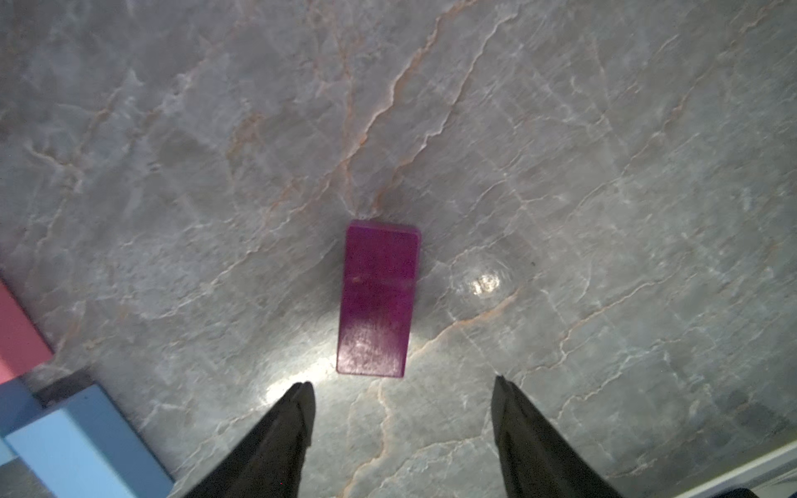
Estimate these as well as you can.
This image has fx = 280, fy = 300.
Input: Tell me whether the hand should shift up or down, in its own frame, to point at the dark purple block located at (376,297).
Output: Up
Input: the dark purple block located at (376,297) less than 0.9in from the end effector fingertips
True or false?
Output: False
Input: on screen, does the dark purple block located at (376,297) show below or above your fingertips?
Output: Above
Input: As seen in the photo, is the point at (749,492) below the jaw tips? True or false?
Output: True
